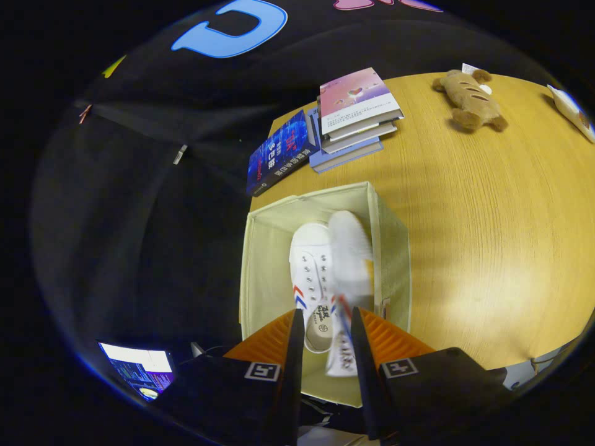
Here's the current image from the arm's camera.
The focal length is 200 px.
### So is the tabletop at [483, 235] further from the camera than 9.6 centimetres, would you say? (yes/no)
yes

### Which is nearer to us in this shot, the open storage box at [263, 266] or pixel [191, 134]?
open storage box at [263, 266]

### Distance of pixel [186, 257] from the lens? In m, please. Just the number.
0.834

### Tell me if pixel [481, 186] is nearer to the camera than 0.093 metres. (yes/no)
no

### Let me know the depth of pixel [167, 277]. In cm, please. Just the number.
76.6

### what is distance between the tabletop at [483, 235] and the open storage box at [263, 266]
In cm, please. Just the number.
34.7

